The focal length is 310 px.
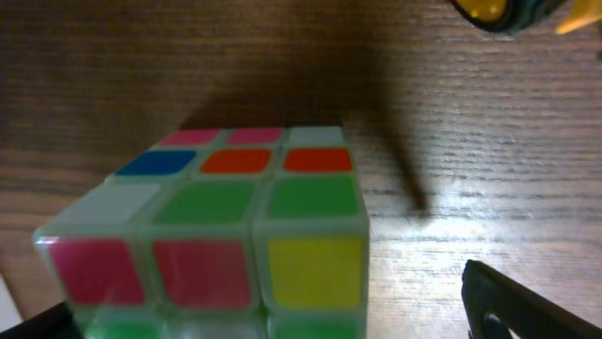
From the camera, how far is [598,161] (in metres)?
0.099

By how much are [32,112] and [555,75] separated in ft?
0.544

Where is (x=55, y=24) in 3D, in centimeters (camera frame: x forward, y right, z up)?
(9.0, -7.2, 4.3)

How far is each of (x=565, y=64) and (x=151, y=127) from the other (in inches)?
5.05

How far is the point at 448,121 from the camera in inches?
3.78

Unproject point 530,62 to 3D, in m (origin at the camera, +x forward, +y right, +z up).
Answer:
(0.088, 0.068, 0.031)

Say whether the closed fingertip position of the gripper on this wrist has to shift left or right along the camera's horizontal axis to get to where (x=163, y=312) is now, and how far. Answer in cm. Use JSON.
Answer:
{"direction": "left", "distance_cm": 2.5}

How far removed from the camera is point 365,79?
9.2cm

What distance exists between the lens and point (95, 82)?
0.096m

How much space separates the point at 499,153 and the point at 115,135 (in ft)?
0.421

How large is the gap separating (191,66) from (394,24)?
0.061 metres

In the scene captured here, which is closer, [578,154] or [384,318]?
[578,154]

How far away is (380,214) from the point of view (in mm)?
111

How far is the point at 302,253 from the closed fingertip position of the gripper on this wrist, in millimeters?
51

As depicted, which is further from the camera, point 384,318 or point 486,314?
point 384,318

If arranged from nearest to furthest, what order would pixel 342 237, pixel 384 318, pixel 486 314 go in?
pixel 342 237 < pixel 486 314 < pixel 384 318

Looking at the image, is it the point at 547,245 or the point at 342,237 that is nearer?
the point at 342,237

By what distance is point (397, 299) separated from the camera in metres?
0.127

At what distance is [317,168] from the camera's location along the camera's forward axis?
0.222 ft

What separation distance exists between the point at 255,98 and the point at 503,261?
4.37 inches

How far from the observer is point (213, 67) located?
0.304 feet

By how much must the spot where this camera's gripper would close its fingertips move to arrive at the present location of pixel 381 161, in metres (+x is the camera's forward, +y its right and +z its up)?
(0.008, 0.028, 0.037)

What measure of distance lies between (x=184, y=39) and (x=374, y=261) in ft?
0.336

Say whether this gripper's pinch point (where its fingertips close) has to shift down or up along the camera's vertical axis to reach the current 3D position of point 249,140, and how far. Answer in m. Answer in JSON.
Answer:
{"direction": "up", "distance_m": 0.043}

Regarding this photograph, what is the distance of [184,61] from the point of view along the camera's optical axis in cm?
9.2

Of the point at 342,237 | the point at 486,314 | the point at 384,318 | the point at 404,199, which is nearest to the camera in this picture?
the point at 342,237

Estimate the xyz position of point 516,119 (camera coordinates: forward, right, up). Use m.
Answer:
(0.095, 0.068, 0.015)
